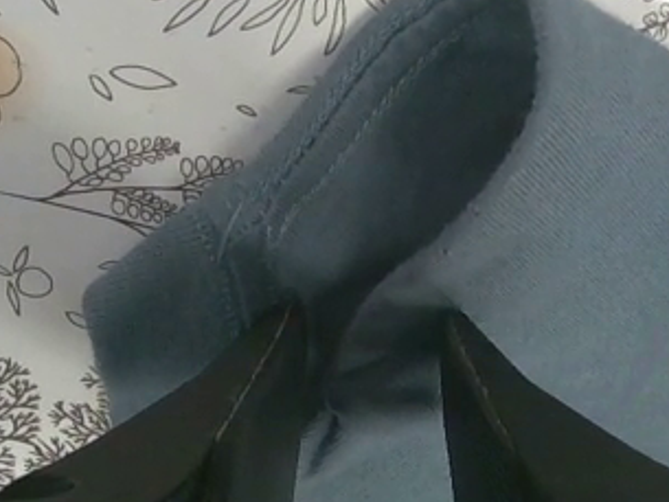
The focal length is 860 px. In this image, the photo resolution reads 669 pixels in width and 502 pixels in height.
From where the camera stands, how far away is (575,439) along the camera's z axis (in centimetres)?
8.8

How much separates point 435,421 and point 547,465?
0.083 m

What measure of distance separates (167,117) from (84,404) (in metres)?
0.057

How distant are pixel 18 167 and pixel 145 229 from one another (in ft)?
0.070

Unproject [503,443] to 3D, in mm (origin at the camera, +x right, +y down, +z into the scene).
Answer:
(17, 19, 86)

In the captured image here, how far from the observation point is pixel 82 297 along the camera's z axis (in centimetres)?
14.5

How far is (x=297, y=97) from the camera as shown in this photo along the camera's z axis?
13.3 cm

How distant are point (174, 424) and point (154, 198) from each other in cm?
5.3

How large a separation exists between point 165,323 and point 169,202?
20 mm

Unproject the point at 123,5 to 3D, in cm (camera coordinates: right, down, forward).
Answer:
(-3.0, -3.5, 12.3)

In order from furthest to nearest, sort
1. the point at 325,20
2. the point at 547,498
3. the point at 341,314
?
the point at 341,314
the point at 325,20
the point at 547,498

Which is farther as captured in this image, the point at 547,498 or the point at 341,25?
the point at 341,25

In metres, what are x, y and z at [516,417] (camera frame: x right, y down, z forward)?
(0.020, 0.018, 0.095)

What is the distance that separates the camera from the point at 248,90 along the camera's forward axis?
0.433 feet

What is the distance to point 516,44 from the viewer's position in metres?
0.129

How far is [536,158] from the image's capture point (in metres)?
0.129

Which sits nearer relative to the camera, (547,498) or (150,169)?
(547,498)

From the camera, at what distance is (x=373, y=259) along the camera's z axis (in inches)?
5.73

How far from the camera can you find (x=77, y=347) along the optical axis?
15.0cm

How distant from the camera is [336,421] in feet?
0.522

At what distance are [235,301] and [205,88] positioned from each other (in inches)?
1.38

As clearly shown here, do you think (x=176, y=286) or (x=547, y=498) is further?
(x=176, y=286)

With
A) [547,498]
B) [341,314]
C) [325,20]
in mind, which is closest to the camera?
[547,498]
